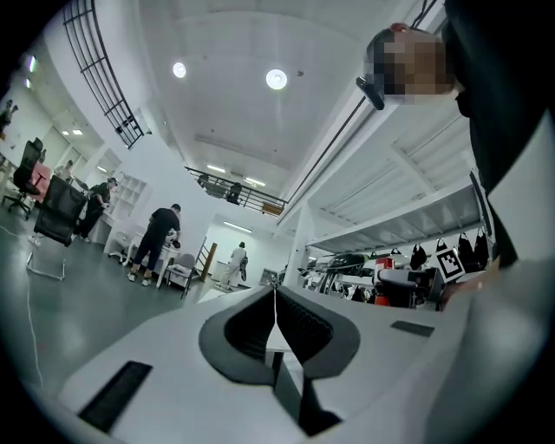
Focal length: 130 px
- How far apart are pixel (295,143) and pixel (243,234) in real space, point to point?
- about 4.40 m
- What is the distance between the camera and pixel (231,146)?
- about 5.79 m
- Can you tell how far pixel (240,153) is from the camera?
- about 6.10 m
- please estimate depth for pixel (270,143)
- about 5.19 m
